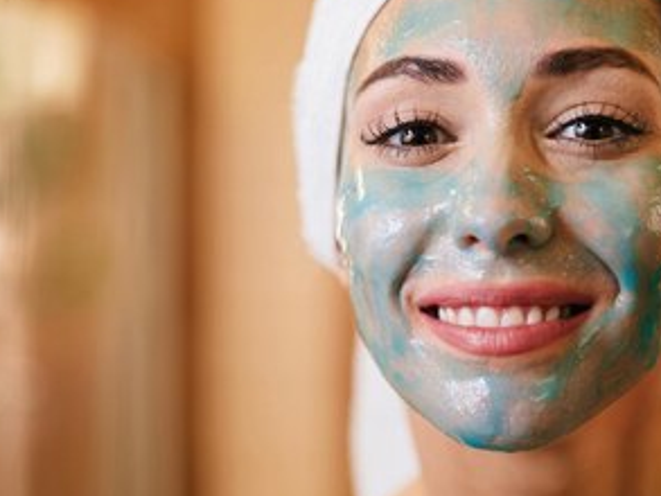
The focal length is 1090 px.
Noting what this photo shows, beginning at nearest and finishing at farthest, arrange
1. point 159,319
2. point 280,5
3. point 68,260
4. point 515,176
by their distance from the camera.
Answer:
point 515,176
point 280,5
point 68,260
point 159,319

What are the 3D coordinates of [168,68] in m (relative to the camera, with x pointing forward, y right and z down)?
(2.40, -0.35, -0.39)

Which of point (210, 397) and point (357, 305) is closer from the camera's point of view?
point (357, 305)

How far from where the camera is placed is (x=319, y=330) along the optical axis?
76.0 inches

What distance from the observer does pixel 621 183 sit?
1.36 feet

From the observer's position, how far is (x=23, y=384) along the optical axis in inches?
73.4

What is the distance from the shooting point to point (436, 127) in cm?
43

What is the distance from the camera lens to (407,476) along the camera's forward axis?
644 mm

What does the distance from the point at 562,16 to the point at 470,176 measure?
0.24 feet

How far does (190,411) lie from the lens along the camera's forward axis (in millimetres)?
2366

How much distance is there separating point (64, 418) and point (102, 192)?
0.42 meters

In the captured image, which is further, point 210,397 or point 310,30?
point 210,397

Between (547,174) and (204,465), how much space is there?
2.02 meters

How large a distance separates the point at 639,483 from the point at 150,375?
1.80 m

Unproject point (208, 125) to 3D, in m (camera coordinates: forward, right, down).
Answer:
(2.47, -0.27, -0.28)

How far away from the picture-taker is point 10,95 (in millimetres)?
1769

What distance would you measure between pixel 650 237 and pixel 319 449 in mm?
1434

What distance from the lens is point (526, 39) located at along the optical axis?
0.41 m

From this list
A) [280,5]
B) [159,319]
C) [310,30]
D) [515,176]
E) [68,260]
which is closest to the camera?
[515,176]

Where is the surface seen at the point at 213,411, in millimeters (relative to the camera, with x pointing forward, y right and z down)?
(2368, -251, 353)

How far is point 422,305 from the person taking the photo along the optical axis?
0.43m

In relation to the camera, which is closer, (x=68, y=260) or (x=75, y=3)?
(x=68, y=260)

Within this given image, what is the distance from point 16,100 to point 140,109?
1.48ft
